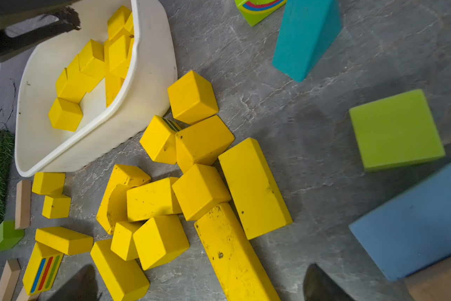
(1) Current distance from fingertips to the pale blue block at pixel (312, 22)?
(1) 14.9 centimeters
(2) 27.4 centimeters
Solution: 1
